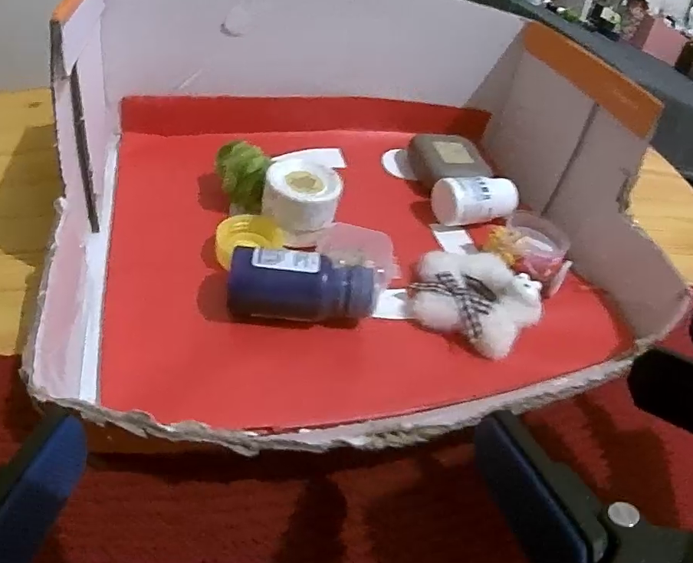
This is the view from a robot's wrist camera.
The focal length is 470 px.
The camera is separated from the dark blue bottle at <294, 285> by 7 in.
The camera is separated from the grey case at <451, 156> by 11 in.
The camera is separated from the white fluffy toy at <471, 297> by 8 in.
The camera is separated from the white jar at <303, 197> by 8 in.
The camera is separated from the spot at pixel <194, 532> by 5 in.
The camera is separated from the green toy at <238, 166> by 8 in.
